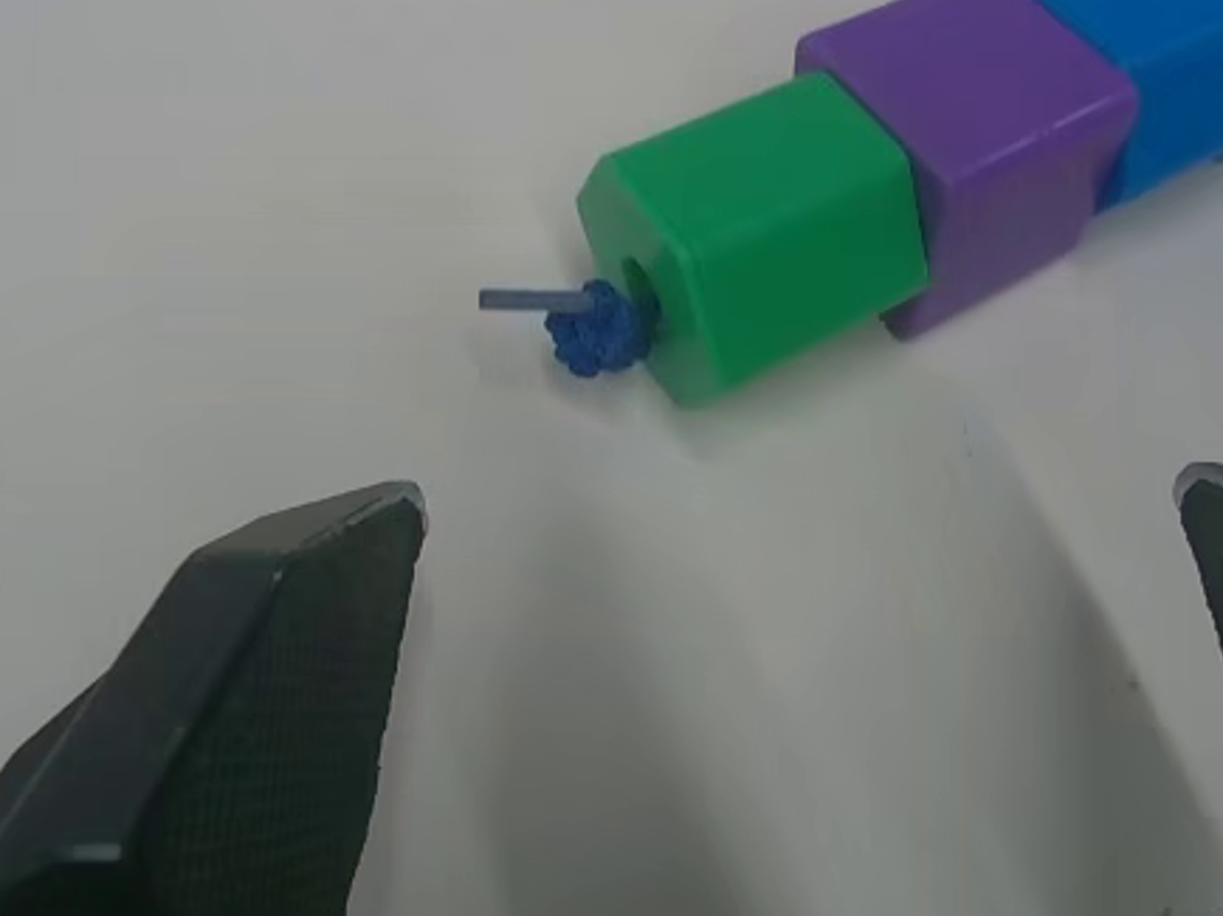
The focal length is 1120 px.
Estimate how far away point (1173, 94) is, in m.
0.14
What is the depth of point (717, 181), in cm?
12.4
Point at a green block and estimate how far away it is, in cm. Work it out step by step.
Location: (750, 240)
Opposite edges: (631, 292), (904, 151)
Span in pixels = √((904 − 631)² + (292 − 151)²) = 307 px
Physical span ≈ 3.5 cm
Distance from the camera = focal length × physical span ÷ span in pixels = 1120 × 3.5 ÷ 307 = 12.8 cm
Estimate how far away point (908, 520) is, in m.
0.13
